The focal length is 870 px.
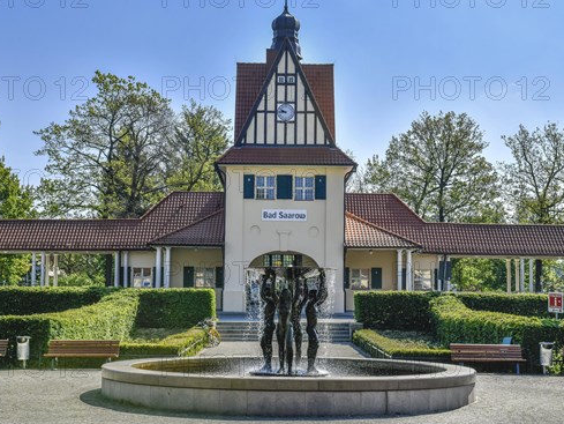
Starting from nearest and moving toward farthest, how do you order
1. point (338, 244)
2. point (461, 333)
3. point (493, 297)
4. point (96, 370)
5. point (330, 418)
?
point (330, 418), point (96, 370), point (461, 333), point (493, 297), point (338, 244)

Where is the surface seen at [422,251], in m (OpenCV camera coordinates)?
(6.42, 1.79, 39.56)

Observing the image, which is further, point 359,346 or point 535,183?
point 535,183

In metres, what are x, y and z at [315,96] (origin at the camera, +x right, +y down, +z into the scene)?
(1.55, -5.34, 40.08)

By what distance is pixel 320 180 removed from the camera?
36235mm

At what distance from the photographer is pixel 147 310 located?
29.3m

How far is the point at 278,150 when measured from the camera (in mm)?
36096

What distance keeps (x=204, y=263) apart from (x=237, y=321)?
888 centimetres

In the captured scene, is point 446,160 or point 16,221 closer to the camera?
point 16,221

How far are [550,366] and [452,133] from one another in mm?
33242

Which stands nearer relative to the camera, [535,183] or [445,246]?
[445,246]

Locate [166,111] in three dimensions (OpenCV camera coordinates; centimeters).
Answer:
(-662, -576, 4964)

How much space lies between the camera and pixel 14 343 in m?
20.0

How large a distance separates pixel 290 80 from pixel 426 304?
39.0ft

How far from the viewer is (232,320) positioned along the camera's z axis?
3072 cm

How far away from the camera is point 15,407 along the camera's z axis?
507 inches

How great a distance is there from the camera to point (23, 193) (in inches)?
1874

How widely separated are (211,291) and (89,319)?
7.60m

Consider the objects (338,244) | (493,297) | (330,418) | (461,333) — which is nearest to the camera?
(330,418)

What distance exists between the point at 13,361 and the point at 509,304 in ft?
55.7

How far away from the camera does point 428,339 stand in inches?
1069

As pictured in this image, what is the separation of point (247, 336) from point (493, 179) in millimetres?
26930

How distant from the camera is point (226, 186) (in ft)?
120
